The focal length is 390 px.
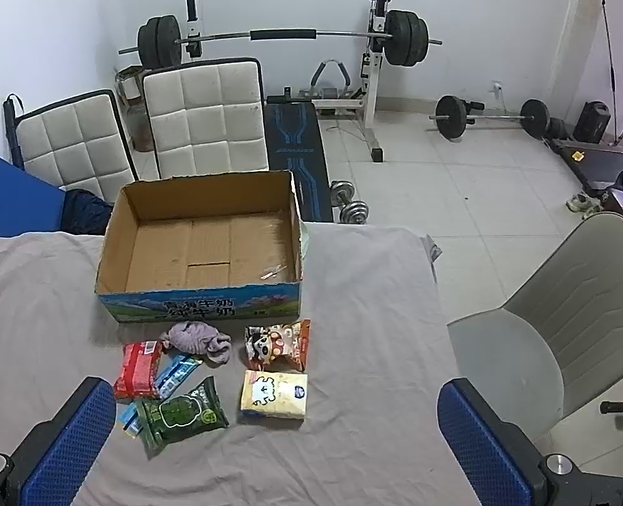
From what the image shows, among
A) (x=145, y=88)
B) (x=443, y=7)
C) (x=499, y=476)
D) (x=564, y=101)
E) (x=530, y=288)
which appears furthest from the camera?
(x=564, y=101)

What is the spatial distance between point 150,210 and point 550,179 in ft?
7.805

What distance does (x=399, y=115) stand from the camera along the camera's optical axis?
2.425 meters

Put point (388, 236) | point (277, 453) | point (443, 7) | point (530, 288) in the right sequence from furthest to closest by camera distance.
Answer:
point (443, 7)
point (530, 288)
point (388, 236)
point (277, 453)

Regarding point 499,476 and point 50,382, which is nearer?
point 499,476

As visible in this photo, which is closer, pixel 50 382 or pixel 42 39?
pixel 50 382

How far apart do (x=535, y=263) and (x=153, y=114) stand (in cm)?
178.3

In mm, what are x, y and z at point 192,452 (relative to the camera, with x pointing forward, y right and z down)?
(492, -169, 291)

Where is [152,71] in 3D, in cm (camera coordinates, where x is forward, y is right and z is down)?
(107.4, -49.7, -58.9)

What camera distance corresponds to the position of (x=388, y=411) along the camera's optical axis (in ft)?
1.816

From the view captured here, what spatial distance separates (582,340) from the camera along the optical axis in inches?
31.94

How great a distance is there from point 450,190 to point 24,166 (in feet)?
6.395

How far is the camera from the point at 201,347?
594 millimetres

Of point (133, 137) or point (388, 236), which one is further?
point (133, 137)

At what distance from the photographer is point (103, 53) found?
158.8 centimetres

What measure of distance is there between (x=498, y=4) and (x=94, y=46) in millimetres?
2292

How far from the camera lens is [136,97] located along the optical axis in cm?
187.1

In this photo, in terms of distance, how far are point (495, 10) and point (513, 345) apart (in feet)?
6.741

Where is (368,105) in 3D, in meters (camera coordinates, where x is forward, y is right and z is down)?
(2.138, 0.342, -0.857)

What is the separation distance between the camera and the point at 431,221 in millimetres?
1811

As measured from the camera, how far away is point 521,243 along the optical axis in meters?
1.767

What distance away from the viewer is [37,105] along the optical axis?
1.089m

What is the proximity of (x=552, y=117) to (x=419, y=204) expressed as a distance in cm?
152.3
